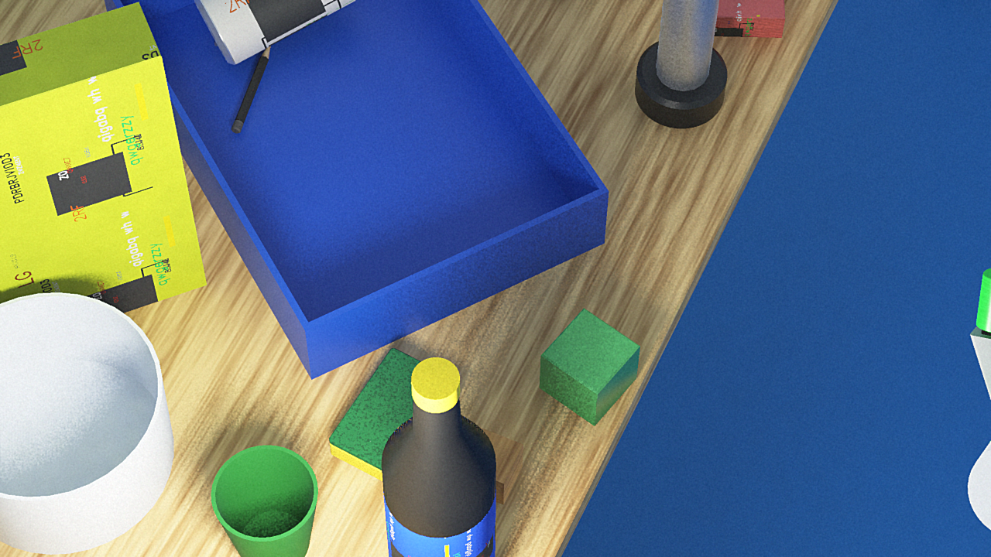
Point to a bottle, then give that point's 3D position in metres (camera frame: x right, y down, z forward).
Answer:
[439,474], at (-0.036, 0.126, 1.468)

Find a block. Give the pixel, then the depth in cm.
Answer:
[589,367], 169.8 cm

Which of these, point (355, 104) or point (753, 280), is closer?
point (355, 104)

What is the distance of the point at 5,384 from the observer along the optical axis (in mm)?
1744

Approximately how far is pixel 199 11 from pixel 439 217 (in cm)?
29.2

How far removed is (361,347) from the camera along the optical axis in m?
1.752

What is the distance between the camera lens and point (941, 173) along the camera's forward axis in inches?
112.05

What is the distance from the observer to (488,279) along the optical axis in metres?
1.769

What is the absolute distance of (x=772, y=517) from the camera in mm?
2598

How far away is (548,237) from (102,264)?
340 millimetres

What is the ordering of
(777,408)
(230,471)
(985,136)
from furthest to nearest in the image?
(985,136) > (777,408) > (230,471)

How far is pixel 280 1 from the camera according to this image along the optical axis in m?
1.851

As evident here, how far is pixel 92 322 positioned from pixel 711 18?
53.2 cm

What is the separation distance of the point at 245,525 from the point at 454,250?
0.938 ft

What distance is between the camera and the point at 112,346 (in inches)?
67.86

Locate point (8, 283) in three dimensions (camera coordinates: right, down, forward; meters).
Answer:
(-0.360, 0.004, 1.688)

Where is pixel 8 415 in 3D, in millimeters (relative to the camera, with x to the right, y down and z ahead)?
(-370, 104, 1730)

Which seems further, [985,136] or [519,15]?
[985,136]

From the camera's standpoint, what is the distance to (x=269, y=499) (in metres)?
1.678
